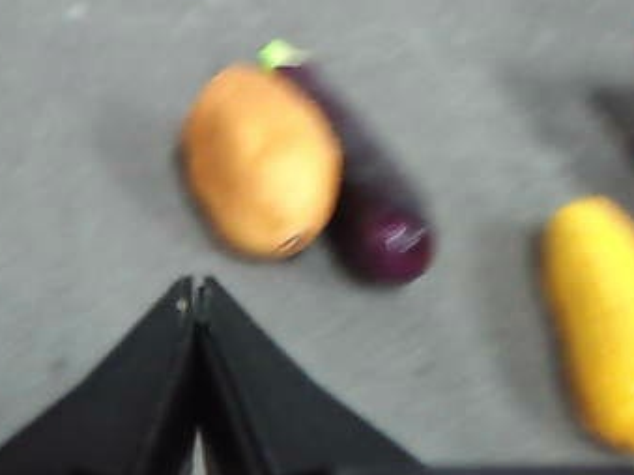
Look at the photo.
- What's the approach distance from the fingertips to the potato seen at <260, 161>? (in centimeters) No need to be exact.
- ~21 cm.
- left/right distance from the fingertips to the potato seen at <260, 161>
(in centimeters) No need to be exact.
- Right: 3 cm.
